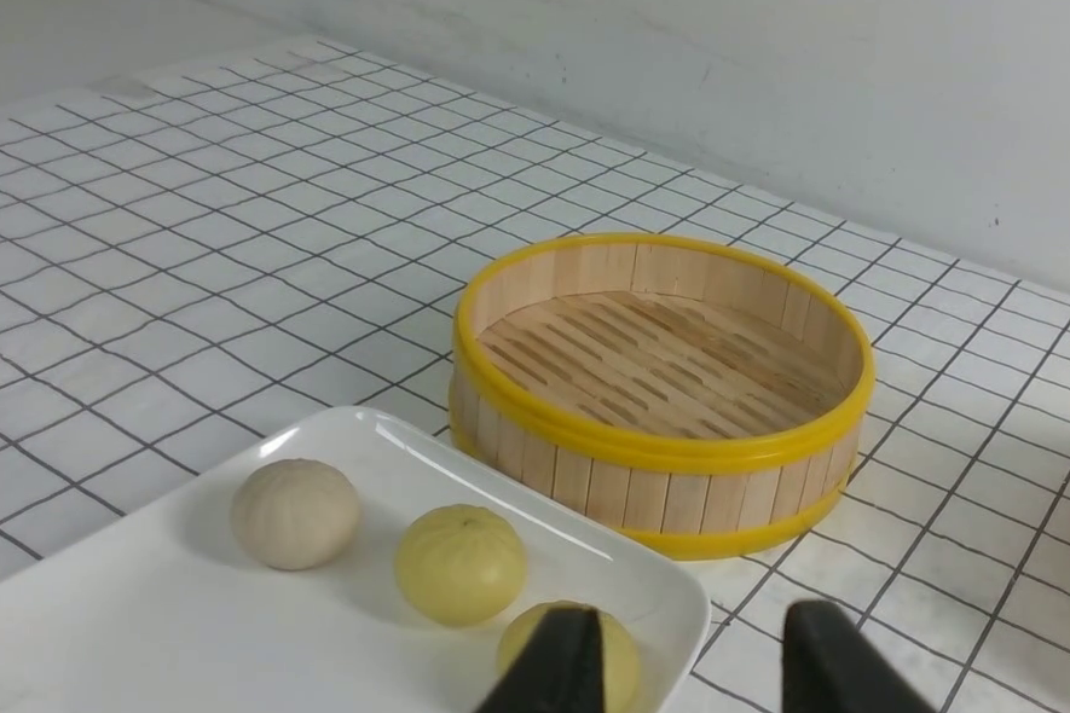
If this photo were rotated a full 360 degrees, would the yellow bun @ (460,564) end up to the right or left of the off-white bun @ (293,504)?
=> right
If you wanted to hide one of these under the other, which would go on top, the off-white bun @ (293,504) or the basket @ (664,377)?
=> the basket
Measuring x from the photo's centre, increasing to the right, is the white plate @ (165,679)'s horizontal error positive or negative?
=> negative
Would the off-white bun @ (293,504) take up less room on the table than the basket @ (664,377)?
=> yes
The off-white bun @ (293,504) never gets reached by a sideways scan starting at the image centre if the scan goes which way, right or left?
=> right
